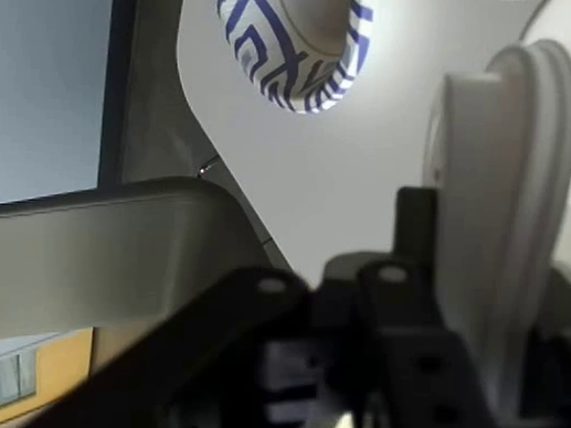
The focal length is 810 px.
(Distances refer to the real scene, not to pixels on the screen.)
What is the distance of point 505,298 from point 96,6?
2454mm

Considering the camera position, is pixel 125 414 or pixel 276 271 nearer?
pixel 125 414

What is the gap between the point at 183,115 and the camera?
101.82 inches

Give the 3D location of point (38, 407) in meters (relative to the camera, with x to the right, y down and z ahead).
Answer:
(-1.258, 0.980, 4.185)

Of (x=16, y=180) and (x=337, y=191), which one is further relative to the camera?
(x=16, y=180)

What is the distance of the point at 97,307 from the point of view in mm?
1522

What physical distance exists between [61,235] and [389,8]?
3.438 ft

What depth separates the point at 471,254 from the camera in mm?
133

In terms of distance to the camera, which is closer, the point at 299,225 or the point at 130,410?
the point at 130,410

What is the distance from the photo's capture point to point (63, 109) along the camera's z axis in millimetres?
2648

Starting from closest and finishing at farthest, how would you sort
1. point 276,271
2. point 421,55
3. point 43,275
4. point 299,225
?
point 276,271 < point 421,55 < point 299,225 < point 43,275

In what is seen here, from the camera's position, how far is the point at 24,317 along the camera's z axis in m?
1.48

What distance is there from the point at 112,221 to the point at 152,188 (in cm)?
8.8

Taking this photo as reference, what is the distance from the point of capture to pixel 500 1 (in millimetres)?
336

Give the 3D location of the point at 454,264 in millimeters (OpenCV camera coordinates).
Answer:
(28, 8, 135)

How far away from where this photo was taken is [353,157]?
465mm

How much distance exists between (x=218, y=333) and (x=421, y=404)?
3.2 centimetres

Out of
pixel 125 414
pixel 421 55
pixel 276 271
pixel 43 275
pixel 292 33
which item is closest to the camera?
pixel 125 414

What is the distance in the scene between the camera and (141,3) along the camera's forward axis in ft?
8.55

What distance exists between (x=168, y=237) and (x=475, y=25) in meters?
1.14

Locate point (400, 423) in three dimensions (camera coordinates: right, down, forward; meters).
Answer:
(0.012, 0.022, 0.089)

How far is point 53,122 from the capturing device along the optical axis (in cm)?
266.2
